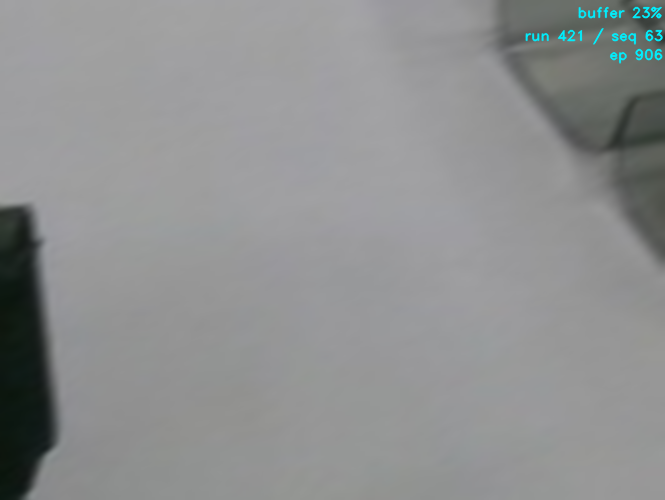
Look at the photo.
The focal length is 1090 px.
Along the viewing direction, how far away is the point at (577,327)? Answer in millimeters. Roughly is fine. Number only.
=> 227
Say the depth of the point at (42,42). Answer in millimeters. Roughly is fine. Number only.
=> 269
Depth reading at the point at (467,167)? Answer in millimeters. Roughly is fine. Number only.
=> 257
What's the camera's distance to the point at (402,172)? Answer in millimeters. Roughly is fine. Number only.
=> 253
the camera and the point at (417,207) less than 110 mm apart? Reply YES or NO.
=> NO
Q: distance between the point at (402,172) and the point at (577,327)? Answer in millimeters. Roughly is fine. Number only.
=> 56
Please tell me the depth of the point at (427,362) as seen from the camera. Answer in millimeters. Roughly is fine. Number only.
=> 216
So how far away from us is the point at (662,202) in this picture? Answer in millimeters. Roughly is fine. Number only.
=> 240
